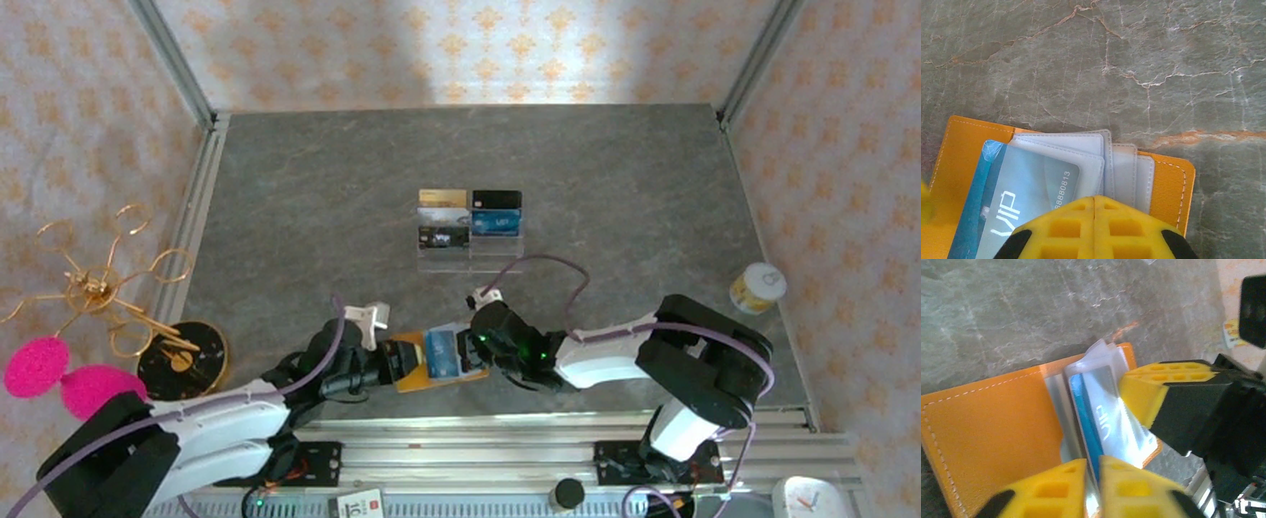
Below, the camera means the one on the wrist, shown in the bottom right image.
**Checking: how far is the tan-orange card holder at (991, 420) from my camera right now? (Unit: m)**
~0.096 meters

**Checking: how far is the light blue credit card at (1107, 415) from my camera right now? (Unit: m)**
~0.137 meters

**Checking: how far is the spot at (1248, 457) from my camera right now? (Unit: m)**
~0.118 meters

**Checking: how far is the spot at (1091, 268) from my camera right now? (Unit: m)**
~0.169 meters

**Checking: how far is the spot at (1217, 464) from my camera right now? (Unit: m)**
~0.137 meters

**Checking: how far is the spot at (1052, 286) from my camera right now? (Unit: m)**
~0.136 meters

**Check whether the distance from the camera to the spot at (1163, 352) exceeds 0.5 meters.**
no

